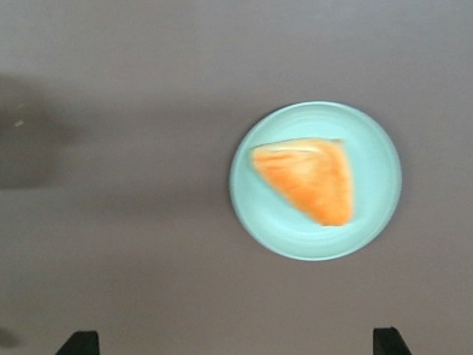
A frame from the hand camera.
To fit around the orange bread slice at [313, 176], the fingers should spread 100 mm.
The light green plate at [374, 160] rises 16 mm from the tabletop.
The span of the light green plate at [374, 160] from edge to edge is 207 mm.
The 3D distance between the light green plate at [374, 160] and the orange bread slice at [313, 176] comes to 85 mm.
